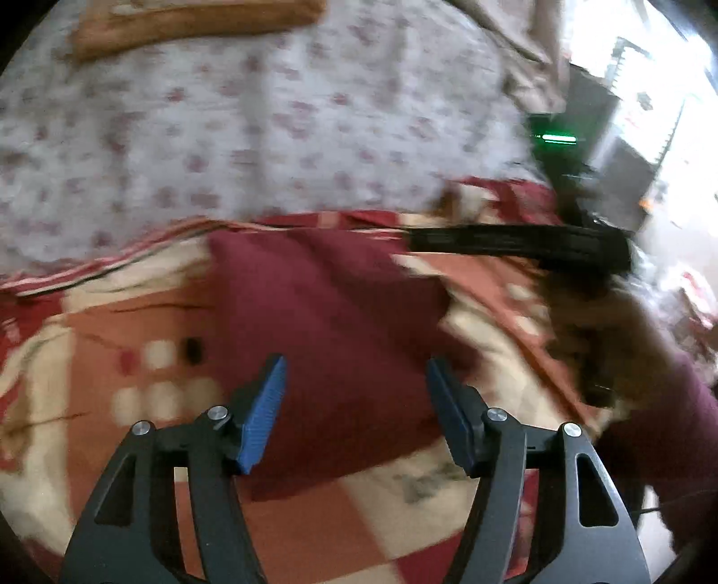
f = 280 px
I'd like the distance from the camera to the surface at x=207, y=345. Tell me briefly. The surface at x=207, y=345 is at a depth of 226 mm.
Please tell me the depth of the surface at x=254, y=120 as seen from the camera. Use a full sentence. The z-distance from the camera to the surface at x=254, y=120 is 304 mm.
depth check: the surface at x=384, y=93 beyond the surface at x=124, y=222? Yes.
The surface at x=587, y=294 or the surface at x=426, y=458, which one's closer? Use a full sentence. Checking the surface at x=426, y=458 against the surface at x=587, y=294, the one with less depth is the surface at x=587, y=294.
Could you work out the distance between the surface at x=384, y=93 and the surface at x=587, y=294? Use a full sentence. The real-world distance between the surface at x=384, y=93 and the surface at x=587, y=294 is approximately 448 mm.
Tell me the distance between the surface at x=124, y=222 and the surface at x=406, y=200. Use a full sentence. The segment joining the surface at x=124, y=222 and the surface at x=406, y=200 has a length of 441 mm.
